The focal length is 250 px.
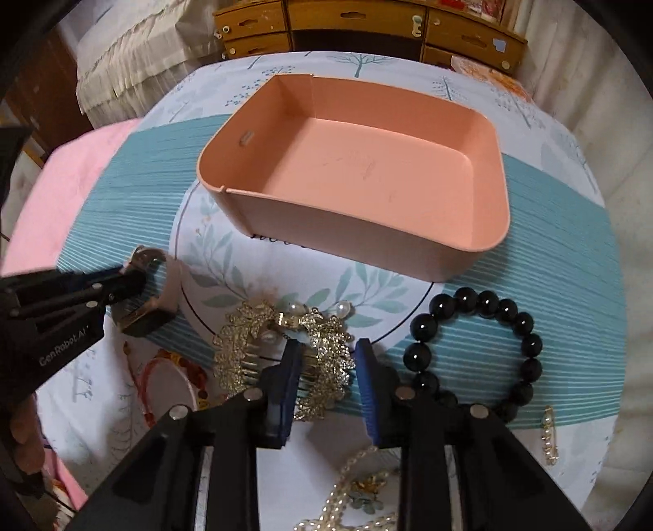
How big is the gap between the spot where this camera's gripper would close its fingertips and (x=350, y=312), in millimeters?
24

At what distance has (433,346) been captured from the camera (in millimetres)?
127

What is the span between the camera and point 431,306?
4.94 inches

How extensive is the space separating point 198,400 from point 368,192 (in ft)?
0.548

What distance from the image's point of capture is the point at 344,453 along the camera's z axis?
11.3 centimetres

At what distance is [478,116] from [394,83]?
0.141m

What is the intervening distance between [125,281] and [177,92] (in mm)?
351

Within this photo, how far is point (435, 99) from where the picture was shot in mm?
135

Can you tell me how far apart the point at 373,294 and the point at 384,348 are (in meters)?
0.031

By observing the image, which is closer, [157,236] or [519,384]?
[519,384]

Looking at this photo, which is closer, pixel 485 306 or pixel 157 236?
pixel 485 306

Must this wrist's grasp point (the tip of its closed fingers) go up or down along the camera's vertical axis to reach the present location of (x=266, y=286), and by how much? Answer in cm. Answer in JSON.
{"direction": "up", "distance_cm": 3.3}

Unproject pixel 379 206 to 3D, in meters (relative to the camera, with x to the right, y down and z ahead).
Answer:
(0.034, -0.049, 0.155)

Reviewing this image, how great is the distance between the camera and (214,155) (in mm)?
131

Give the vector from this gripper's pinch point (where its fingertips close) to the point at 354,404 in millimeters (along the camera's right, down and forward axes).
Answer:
(13, 30, -8)

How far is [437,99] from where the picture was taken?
0.133 meters

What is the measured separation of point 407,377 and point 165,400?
154 millimetres

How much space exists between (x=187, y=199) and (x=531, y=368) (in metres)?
0.275

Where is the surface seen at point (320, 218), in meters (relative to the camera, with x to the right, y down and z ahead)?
(-0.003, -0.029, 0.113)

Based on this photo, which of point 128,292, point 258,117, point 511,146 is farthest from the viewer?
point 511,146

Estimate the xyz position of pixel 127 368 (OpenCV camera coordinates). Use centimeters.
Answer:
(-15.1, 6.6, 13.4)

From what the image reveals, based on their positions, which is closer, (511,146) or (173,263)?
(173,263)

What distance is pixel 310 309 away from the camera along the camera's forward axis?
0.447 feet

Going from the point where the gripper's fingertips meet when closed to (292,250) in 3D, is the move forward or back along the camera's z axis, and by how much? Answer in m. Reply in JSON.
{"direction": "forward", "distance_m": 0.023}

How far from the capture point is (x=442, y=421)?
0.204 ft

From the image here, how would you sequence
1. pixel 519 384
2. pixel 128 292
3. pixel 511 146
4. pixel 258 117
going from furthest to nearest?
pixel 511 146 > pixel 258 117 > pixel 128 292 > pixel 519 384

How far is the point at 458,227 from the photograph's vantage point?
0.147 meters
